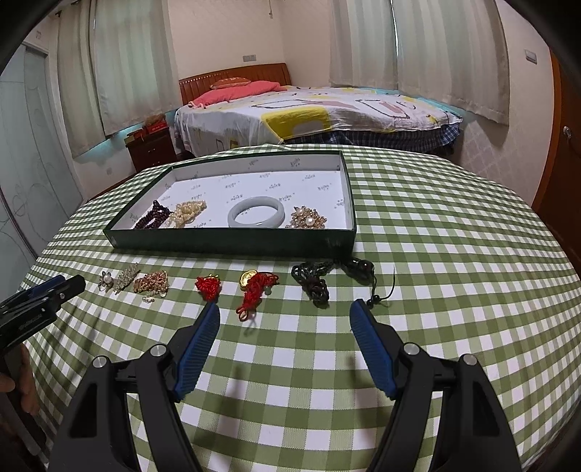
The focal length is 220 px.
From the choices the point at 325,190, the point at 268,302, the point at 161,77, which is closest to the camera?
the point at 268,302

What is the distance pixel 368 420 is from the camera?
0.101 meters

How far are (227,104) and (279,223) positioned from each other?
155.5 cm

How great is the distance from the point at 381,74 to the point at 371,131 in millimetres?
1195

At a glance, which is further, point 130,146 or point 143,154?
point 143,154

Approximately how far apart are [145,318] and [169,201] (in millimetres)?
233

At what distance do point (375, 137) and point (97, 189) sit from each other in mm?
2747

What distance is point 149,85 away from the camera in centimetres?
152.0

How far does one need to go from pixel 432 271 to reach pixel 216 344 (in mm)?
204

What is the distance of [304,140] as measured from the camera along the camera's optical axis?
0.597 m

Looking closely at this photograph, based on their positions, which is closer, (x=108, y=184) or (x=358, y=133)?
(x=358, y=133)

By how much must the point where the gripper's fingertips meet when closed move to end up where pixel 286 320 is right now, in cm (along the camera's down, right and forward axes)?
(1.9, 0.2, 3.6)

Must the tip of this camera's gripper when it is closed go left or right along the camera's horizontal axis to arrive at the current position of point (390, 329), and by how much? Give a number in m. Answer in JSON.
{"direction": "right", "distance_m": 0.046}

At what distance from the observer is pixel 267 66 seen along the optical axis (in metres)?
2.084

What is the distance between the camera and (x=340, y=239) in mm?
188

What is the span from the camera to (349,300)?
6.78 inches

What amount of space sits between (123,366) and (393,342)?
111 millimetres

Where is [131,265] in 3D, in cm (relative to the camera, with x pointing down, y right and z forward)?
(2.0, -18.6, 22.8)

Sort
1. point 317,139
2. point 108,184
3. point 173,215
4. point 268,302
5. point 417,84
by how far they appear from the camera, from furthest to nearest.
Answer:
point 108,184 > point 417,84 > point 317,139 > point 173,215 > point 268,302

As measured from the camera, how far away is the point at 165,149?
1806 mm

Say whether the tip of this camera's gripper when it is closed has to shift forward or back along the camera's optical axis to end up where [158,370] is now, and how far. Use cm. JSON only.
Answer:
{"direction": "back", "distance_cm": 6.9}

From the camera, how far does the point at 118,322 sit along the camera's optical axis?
0.565ft

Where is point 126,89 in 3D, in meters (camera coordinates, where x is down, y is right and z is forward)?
(-1.635, -1.606, 1.381)

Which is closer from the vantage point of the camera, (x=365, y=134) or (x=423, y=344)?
(x=423, y=344)

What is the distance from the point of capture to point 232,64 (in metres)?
1.899

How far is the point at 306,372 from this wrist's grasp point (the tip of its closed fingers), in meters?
0.049

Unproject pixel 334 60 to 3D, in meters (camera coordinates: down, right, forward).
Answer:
(-1.813, 0.498, 1.524)
